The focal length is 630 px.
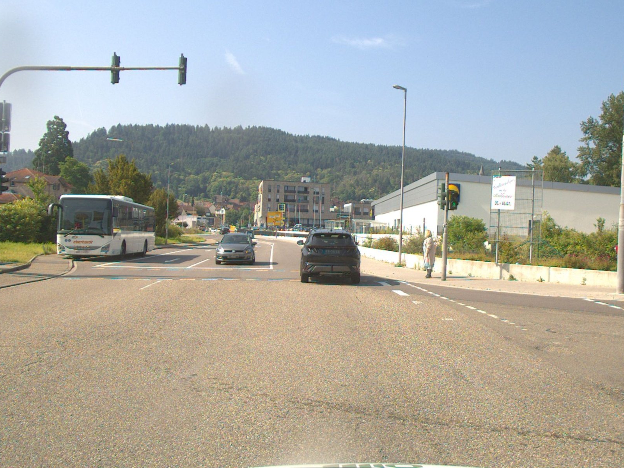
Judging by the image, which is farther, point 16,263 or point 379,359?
point 16,263

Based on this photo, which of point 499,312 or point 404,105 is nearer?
point 499,312

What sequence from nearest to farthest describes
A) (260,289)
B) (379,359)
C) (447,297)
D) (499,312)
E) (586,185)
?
(379,359), (499,312), (447,297), (260,289), (586,185)

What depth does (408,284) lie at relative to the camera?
765 inches

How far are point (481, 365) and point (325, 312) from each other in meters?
5.11

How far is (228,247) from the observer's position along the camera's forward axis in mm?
29666

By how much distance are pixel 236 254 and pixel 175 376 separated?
2291 cm

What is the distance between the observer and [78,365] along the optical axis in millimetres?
7283

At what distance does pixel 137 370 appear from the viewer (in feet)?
23.0

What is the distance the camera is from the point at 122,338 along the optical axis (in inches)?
361

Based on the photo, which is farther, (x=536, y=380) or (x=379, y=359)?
(x=379, y=359)

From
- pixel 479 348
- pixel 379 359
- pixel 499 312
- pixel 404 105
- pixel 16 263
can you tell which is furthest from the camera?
pixel 404 105

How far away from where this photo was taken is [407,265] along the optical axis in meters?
28.9

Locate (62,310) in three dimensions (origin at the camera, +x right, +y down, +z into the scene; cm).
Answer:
(-480, 140, 1237)

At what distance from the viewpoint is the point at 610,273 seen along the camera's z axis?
17937mm

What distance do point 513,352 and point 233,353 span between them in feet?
12.3

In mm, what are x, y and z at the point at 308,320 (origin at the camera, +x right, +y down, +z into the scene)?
(-67, 1472, 11259)

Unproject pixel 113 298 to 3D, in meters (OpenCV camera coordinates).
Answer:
(-4.49, 1.39, 14.49)

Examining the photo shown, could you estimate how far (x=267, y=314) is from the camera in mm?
11940

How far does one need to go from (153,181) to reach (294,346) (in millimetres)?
54343

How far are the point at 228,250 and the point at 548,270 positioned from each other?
1515 cm

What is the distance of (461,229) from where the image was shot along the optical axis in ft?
186

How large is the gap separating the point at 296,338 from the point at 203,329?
167 centimetres
